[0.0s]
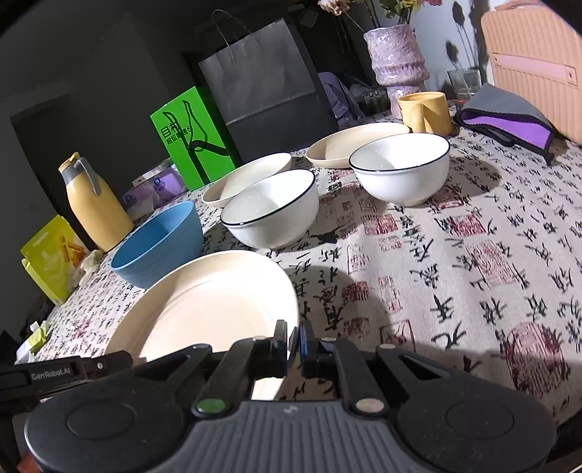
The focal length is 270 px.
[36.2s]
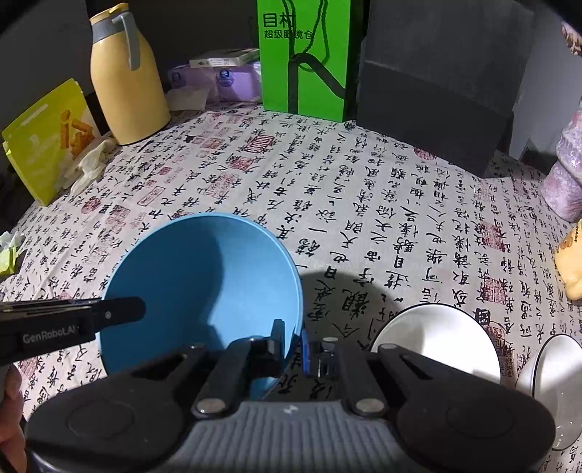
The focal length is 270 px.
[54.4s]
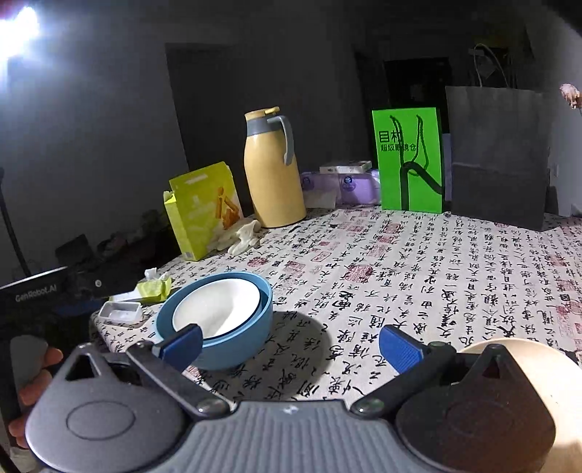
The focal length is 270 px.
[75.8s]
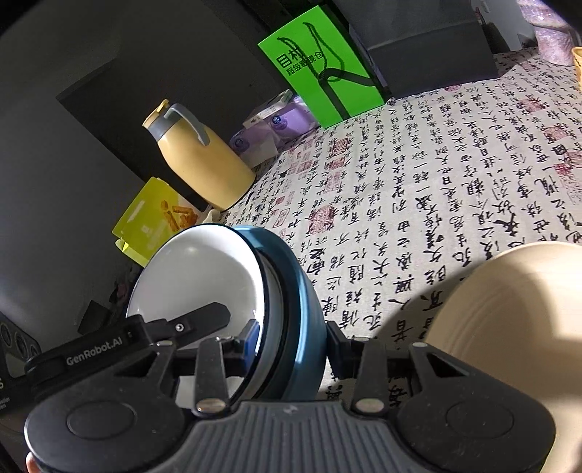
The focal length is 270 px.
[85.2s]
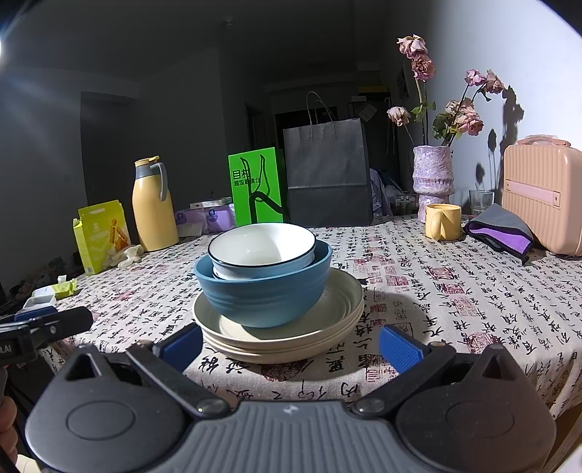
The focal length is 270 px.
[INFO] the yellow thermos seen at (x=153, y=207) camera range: 80.9 cm.
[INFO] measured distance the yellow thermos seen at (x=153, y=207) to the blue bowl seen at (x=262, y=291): 75.4 cm.
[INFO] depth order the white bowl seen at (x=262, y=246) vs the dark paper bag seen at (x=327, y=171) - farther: The dark paper bag.
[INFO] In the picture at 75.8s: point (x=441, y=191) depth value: 29.2 cm.
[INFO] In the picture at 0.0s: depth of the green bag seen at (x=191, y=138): 66.9 cm.
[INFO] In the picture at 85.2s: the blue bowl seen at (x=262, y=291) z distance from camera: 23.3 cm.
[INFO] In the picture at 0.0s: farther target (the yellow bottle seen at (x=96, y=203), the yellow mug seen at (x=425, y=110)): The yellow bottle.
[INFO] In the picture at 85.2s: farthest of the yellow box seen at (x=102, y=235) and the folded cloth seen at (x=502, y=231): The yellow box.
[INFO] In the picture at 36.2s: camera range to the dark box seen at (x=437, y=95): 32.9 cm.
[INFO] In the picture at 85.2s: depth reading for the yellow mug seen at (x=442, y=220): 57.8 cm.
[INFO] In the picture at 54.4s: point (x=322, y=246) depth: 58.1 cm.
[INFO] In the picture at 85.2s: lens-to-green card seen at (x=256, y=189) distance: 89.6 cm.
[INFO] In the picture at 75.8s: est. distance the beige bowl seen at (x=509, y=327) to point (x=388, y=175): 28.4 cm.
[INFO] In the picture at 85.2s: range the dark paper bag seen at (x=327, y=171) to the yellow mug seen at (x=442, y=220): 38.4 cm.
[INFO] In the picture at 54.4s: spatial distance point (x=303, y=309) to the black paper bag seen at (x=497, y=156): 56.7 cm.
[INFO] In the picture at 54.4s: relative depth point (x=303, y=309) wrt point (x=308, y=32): -178.2 cm.
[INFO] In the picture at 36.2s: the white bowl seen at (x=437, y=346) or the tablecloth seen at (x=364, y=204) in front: The white bowl.
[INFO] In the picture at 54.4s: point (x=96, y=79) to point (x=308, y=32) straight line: 228.2 cm.
